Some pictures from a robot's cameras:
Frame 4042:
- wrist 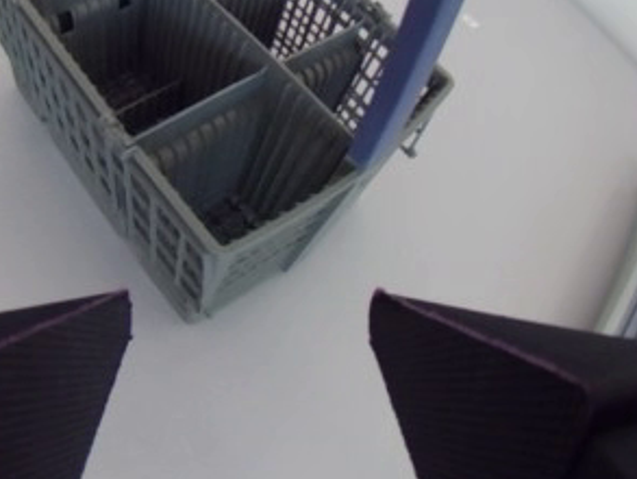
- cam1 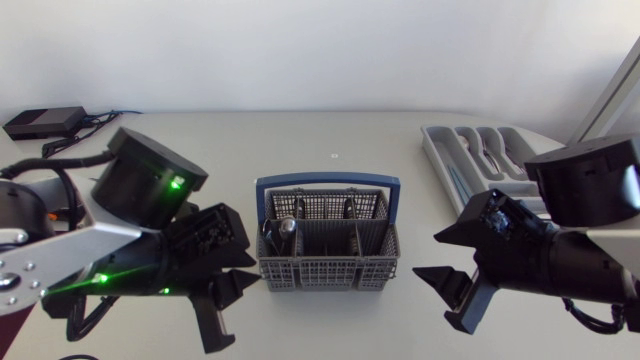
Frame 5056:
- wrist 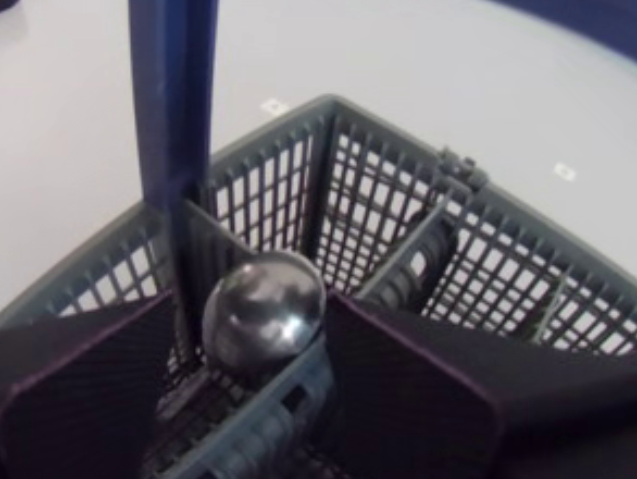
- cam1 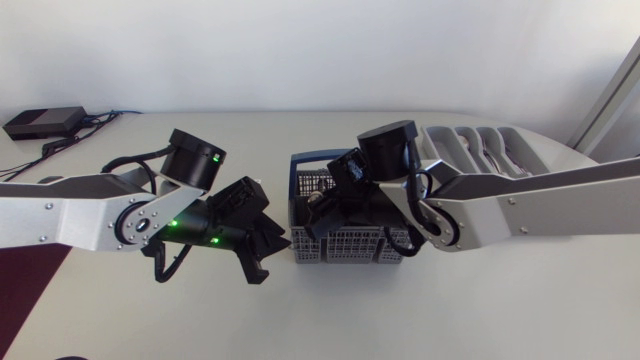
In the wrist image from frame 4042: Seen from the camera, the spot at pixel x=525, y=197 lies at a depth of 15.1 inches.
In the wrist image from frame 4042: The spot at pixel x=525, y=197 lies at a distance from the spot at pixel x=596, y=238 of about 3.5 inches.
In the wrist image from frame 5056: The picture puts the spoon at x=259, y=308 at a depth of 5.7 inches.
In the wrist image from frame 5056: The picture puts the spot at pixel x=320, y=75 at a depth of 15.6 inches.
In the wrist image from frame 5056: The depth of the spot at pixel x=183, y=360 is 8.2 inches.
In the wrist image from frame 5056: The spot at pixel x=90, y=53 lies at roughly 15.3 inches from the camera.
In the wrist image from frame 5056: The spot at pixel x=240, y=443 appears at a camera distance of 5.3 inches.
